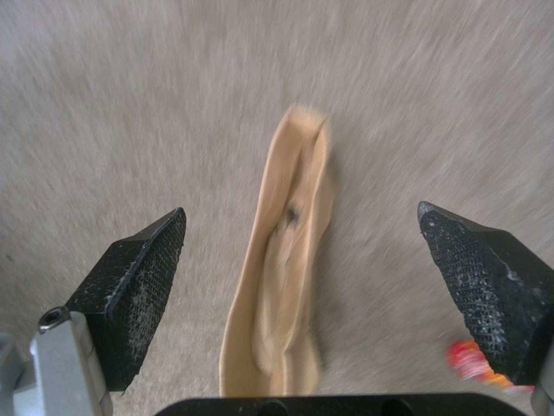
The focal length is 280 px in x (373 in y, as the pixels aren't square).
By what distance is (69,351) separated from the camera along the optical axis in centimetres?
6.2

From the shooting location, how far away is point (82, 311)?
0.070 metres

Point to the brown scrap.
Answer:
(286, 260)

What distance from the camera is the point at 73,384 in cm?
5.9

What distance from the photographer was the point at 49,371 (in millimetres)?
60

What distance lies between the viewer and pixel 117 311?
73 millimetres

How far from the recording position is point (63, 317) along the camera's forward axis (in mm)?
68

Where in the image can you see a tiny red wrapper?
(476, 361)

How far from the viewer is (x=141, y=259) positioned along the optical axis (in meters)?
0.085
